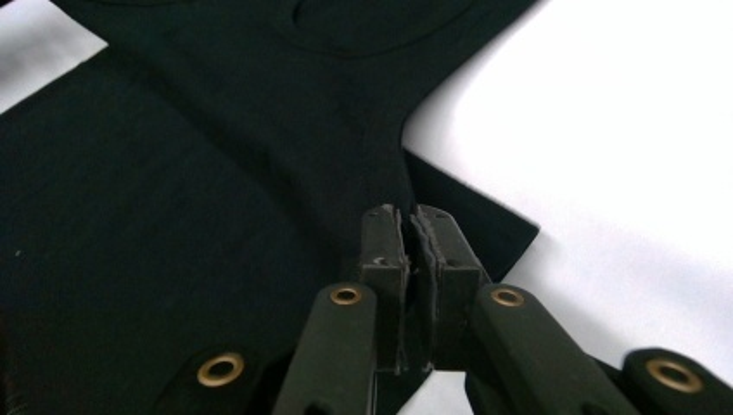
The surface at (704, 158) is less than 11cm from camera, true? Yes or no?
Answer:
No
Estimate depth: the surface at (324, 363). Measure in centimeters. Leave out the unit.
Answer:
5.5
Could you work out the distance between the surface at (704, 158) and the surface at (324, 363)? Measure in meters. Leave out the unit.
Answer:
0.198
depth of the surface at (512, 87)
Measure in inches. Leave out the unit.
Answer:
8.3
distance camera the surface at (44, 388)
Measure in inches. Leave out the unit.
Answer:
6.9
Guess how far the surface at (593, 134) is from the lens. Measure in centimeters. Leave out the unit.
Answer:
18.5
